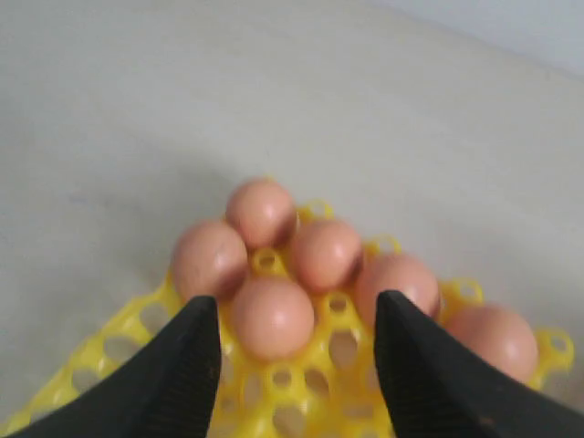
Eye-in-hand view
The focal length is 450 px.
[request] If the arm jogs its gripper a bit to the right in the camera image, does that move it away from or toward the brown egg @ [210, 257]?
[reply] Away from.
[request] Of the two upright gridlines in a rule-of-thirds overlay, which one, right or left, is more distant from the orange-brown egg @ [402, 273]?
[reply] Left.
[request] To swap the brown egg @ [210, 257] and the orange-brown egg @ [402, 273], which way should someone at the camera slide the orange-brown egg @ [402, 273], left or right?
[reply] Left.
